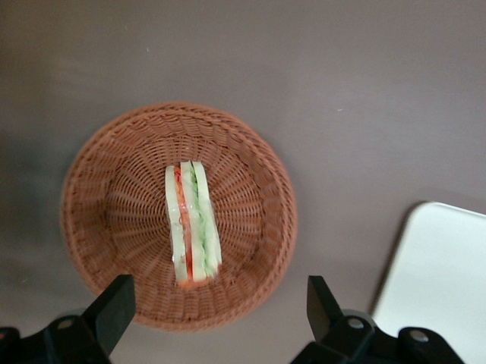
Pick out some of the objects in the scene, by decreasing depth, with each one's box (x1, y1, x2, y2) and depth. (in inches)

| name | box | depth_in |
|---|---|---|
| white tray | [373, 202, 486, 364] | 16.9 |
| brown wicker basket | [62, 103, 297, 331] | 16.0 |
| sandwich | [166, 162, 222, 290] | 12.1 |

